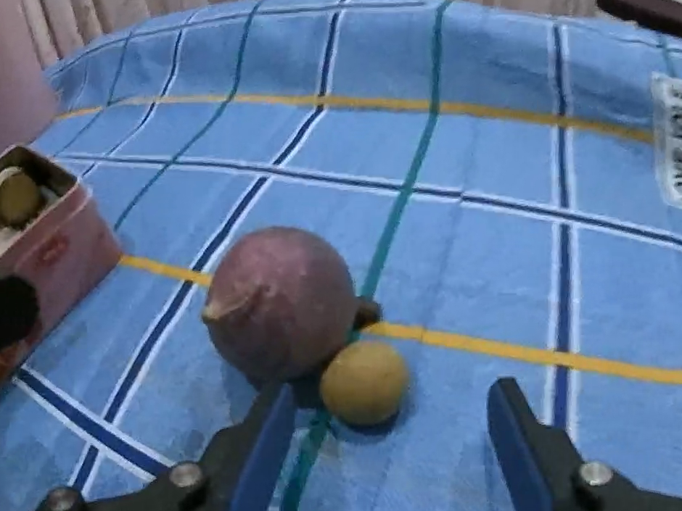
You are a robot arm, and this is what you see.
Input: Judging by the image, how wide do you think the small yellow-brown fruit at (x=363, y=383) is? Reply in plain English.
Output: The width across the small yellow-brown fruit at (x=363, y=383) works out to 2.6 centimeters.
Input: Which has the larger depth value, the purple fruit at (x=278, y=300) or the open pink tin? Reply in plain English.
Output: Looking at the purple fruit at (x=278, y=300) and the open pink tin, the one further back is the open pink tin.
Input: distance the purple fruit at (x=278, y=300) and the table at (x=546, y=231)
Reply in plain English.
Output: Between the purple fruit at (x=278, y=300) and the table, the distance is 12.4 centimeters.
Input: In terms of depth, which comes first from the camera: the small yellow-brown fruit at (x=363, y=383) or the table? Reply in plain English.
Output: Looking at the small yellow-brown fruit at (x=363, y=383) and the table, the camera sits closer to the small yellow-brown fruit.
